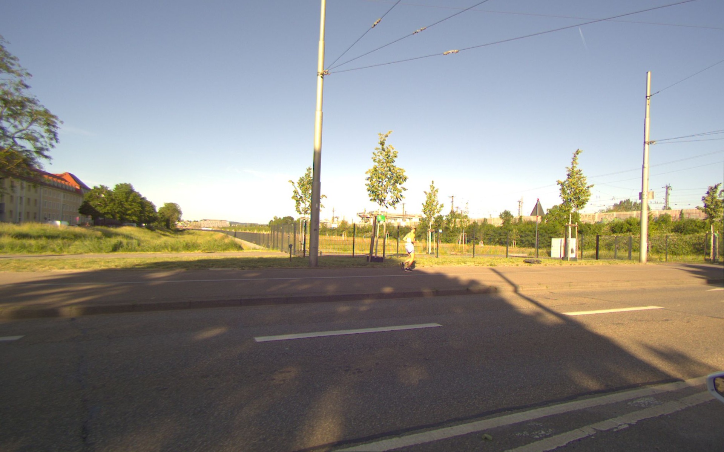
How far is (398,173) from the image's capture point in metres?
16.3

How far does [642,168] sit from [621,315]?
1777cm

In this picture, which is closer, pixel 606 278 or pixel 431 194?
pixel 606 278

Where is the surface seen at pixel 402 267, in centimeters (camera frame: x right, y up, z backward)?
(131, -129, -1288)

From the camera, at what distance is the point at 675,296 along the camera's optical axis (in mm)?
9749

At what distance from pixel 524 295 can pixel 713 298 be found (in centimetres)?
511

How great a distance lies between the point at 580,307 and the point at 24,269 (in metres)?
12.7

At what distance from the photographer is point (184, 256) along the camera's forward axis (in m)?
12.2

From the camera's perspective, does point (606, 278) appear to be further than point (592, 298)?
Yes

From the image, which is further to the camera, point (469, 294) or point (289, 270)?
point (289, 270)

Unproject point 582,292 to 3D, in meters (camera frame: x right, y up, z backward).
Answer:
(5.83, -1.65, -9.93)

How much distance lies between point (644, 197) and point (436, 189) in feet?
48.8

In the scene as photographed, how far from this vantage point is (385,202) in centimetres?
1649

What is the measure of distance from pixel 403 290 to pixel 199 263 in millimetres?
6313

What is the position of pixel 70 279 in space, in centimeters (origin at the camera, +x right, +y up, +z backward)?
(-633, -105, -800)

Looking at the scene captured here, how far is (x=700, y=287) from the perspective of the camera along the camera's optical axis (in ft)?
39.6

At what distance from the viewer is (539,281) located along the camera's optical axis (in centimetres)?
1152

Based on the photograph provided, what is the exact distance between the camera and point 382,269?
12161mm

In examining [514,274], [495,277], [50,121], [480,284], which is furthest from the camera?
[50,121]

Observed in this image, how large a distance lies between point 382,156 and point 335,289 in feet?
29.2

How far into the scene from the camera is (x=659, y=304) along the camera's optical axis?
8291 mm

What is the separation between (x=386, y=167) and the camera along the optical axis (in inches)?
637

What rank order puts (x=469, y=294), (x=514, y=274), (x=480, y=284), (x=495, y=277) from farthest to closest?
(x=514, y=274), (x=495, y=277), (x=480, y=284), (x=469, y=294)
